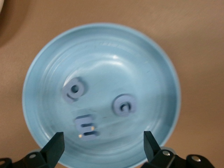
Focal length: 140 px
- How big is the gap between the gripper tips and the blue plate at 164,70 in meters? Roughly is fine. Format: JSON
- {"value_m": 0.11}
